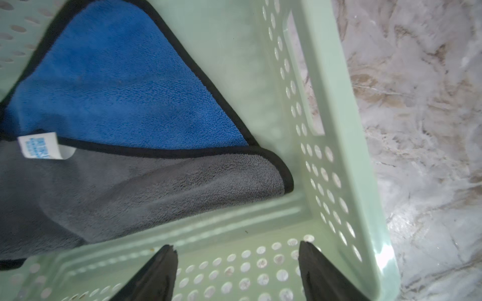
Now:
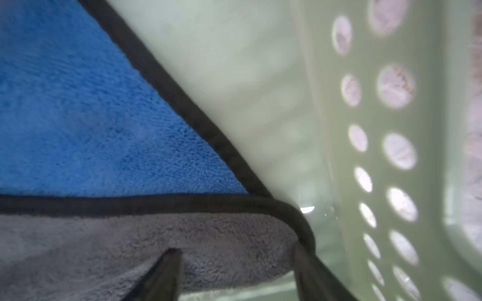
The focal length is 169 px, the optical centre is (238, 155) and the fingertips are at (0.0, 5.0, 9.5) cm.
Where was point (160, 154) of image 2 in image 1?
[207, 125]
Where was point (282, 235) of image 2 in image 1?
[266, 167]
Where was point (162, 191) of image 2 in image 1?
[206, 145]
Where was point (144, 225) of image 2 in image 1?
[196, 163]
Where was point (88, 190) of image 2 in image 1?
[168, 144]
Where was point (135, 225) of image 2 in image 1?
[191, 163]
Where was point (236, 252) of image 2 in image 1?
[242, 176]
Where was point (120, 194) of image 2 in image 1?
[184, 146]
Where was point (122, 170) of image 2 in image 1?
[187, 133]
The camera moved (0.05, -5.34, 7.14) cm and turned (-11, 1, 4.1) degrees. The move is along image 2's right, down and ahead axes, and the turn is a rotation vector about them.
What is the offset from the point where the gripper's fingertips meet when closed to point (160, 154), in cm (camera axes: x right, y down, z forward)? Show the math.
Same point in image 1: (207, 125)
Lens distortion: small, but non-square pixels can throw off triangulation
Estimated depth ≈ 7.7 cm
Right of the camera = (x - centre x) · depth / focal length = (160 - 238) · 7.7 / 169 = -3.6 cm
Down from the camera = (y - centre y) · depth / focal length = (154 - 155) · 7.7 / 169 = 0.0 cm
Offset = (right, down, depth) - fingertips = (-3.6, 0.0, 7.7) - (0.0, 5.0, 9.5) = (-3.6, -5.0, -1.8) cm
Would closing now pinch that exact spot? no
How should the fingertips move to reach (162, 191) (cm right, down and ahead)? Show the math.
Same point in image 1: (206, 145)
Lens distortion: small
With the camera's turn undone = (206, 145) rotated by (11, -1, -4.1) degrees = (200, 114)
Disparity in y = 114 - 191 = -77 px
Pixels from centre = 114 - 155 = -41 px
Depth = (focal length · move down - pixels from centre · move ahead) / disparity = (169 · (-5.34) - (-41) · 7.14) / (-77) = (-902.46 - (-292.74)) / (-77) = -609.72 / (-77) = 7.9 cm
Right of the camera = (x - centre x) · depth / focal length = (162 - 238) · 7.9 / 169 = -3.6 cm
Down from the camera = (y - centre y) · depth / focal length = (191 - 155) · 7.9 / 169 = 1.7 cm
Offset = (right, down, depth) - fingertips = (-3.6, 1.7, 7.9) - (0.0, 5.0, 9.5) = (-3.6, -3.3, -1.6) cm
Would closing now pinch that exact spot? no
